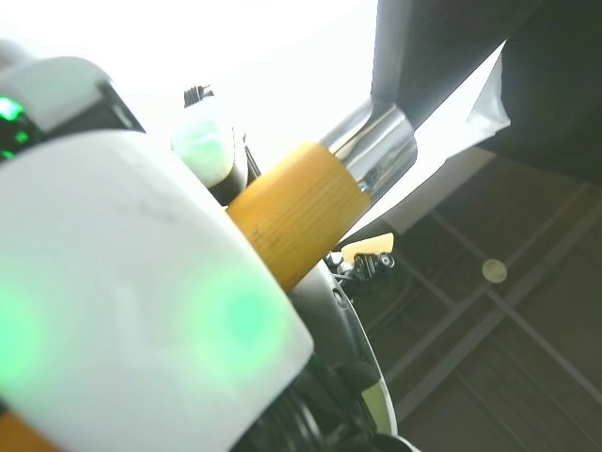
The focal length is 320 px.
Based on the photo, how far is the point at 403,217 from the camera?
7.225 ft

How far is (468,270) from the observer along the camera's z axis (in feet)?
7.796

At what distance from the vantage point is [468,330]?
2.307 m

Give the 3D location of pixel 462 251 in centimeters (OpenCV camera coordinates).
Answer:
(117.8, -1.6, 243.9)

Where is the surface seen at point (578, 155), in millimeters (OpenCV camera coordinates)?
(806, -298, 915)

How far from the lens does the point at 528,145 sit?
0.900m

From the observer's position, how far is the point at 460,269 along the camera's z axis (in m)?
2.385

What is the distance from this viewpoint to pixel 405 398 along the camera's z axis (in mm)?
2197

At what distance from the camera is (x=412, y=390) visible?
2.220 metres

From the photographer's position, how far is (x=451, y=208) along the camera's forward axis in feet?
8.153

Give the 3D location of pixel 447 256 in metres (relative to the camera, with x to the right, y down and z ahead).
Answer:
(1.059, 0.022, 2.447)

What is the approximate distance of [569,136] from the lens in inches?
33.44
